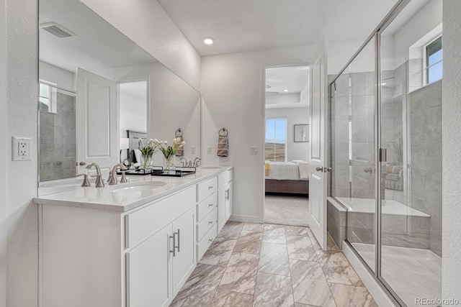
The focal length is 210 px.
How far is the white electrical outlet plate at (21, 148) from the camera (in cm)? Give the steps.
Edge pixels: (21, 137), (21, 161)
Actual span ≈ 11.5 cm
Apparent span = 161 - 137 = 24 px
Depth = focal length * actual span / apparent span = 210 * 11.5 / 24 = 100.6 cm
